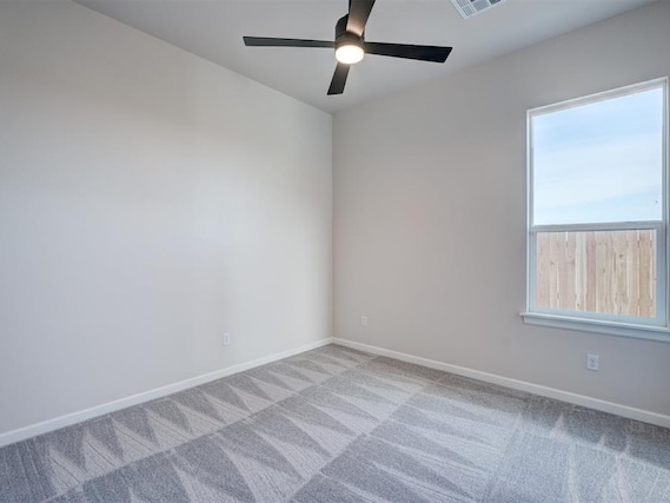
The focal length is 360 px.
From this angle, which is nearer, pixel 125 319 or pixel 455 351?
pixel 125 319

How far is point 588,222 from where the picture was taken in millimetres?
2861

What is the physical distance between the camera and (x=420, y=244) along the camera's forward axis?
3.77 meters

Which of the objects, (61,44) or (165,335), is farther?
(165,335)

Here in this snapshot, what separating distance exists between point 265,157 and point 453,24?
209 centimetres

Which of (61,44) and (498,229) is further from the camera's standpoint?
(498,229)

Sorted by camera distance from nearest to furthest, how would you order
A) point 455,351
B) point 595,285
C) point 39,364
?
point 39,364 → point 595,285 → point 455,351

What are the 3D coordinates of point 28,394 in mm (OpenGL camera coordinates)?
(-2001, -931, -2341)

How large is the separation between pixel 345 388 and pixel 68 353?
212 cm

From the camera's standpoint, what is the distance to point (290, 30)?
9.24 feet

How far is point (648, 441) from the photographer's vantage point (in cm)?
235

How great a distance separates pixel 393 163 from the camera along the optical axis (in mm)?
3972

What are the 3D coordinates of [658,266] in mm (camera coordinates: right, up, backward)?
(2271, -108, -2550)

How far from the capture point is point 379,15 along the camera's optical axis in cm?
266

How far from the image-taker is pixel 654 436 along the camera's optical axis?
2.40m

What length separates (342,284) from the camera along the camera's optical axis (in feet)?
14.8

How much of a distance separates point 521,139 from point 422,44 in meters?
1.16

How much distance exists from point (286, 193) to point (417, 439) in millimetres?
2748

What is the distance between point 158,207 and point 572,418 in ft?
11.7

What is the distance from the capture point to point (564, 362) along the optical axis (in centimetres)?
292

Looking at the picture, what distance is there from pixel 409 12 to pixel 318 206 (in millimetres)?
2289

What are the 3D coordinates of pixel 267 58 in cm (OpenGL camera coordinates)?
(-60, 173, -324)

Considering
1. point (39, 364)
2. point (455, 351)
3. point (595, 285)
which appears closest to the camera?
point (39, 364)
